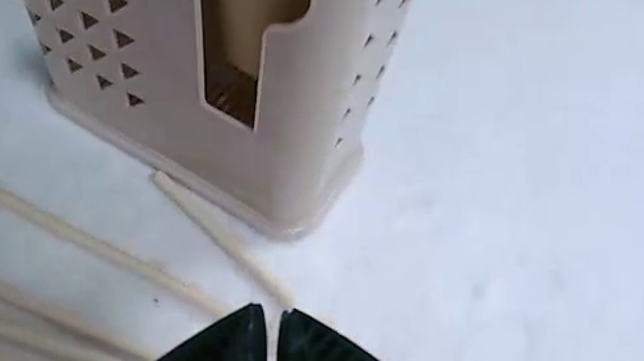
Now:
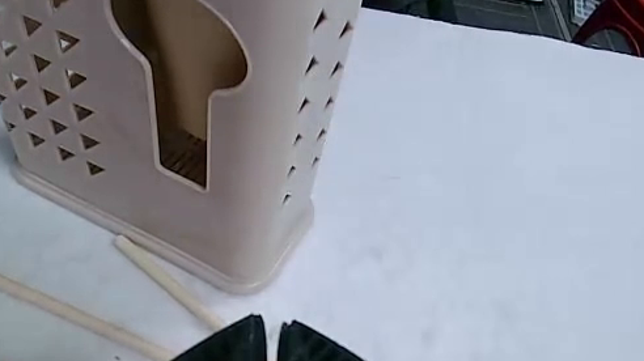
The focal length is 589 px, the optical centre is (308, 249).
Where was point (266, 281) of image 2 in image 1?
[309, 227]
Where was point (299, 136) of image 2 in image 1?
[358, 77]
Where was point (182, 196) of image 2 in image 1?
[226, 135]
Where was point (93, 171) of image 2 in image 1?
[132, 102]
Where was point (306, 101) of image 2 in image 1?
[371, 38]
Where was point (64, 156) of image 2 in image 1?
[103, 84]
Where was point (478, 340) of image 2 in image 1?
[531, 299]
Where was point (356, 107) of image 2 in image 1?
[412, 35]
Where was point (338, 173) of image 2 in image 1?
[390, 109]
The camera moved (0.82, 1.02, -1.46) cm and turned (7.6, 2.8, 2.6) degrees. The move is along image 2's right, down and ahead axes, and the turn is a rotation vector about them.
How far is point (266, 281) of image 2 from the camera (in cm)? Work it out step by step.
In image 1: (309, 227)
Lens distortion: small
Corrected for the turn = (309, 227) rotated by (-7.6, -2.8, -2.6) degrees = (281, 306)
Shift in y = 306 - 281 = 25 px
Pixels from centre = 306 - 249 = 57 px
Depth = (focal length · move down - pixels from centre · move ahead) / shift = (589 · 1.02 - 57 · (-1.46)) / 25 = (600.78 - (-83.22)) / 25 = 684 / 25 = 27.4 cm
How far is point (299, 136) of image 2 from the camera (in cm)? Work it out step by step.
In image 1: (358, 77)
Lens distortion: small
Corrected for the turn = (358, 77) rotated by (-7.6, -2.8, -2.6) degrees = (322, 158)
Shift in x = 322 - 299 = 23 px
Pixels from centre = 322 - 308 = 14 px
Depth = (focal length · move right - pixels from centre · move ahead) / shift = (589 · 0.82 - 14 · (-1.46)) / 23 = (482.98 - (-20.44)) / 23 = 503.42 / 23 = 21.9 cm
